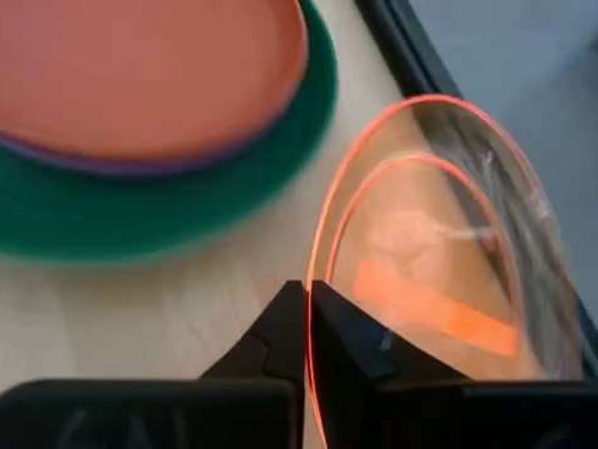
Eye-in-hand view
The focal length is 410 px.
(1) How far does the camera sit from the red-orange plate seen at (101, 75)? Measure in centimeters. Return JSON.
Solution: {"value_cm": 19.8}
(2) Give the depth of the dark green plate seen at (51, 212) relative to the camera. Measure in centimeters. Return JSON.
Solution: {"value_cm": 15.8}
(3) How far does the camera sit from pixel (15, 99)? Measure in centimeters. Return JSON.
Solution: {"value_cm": 16.5}
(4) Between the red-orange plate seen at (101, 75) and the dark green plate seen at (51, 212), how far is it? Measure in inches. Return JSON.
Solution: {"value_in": 3.2}
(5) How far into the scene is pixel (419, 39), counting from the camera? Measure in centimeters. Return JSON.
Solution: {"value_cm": 33.0}
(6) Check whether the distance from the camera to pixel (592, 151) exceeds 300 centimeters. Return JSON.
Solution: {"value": false}
